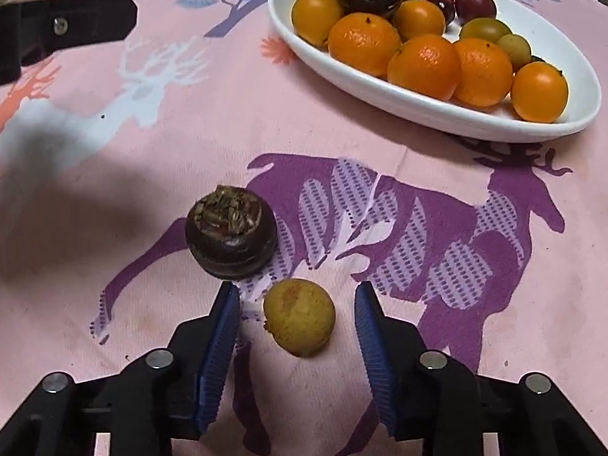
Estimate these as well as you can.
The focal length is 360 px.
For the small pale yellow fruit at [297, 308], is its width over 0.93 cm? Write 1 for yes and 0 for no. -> 1
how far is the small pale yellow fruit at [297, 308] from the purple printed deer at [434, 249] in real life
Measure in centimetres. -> 7
